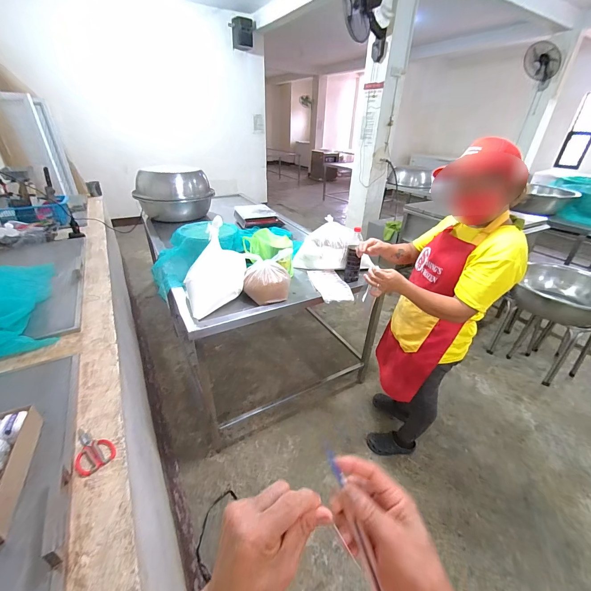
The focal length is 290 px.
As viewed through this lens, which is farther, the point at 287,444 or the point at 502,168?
the point at 287,444

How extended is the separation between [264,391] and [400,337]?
3.177ft

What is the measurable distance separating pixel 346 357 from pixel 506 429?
3.287 ft

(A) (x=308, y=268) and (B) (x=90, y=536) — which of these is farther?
(A) (x=308, y=268)

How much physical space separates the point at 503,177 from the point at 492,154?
0.088 meters

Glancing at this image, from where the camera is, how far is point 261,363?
2.047 m

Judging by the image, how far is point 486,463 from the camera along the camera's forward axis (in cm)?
149.5

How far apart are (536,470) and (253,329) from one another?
1.926 meters

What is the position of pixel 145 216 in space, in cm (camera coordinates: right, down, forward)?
(-113.8, -59.5, 216.1)

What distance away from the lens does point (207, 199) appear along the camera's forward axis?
2.266 meters

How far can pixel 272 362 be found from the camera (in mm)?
2058

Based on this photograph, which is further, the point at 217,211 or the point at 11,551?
the point at 217,211

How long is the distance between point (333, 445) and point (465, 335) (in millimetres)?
976

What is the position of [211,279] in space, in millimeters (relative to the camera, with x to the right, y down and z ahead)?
(-350, -66, 1195)

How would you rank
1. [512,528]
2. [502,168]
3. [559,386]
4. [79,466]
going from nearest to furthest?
[79,466], [502,168], [512,528], [559,386]

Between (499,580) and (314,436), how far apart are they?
89.9cm

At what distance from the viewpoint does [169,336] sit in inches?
84.70

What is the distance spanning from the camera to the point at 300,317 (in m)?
2.527

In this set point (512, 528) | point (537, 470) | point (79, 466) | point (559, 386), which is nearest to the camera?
point (79, 466)

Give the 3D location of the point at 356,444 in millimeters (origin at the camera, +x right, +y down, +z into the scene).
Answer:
(327, 795, 1523)

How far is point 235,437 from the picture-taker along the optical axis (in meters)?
1.537

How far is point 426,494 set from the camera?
4.455 ft

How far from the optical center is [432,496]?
4.363ft
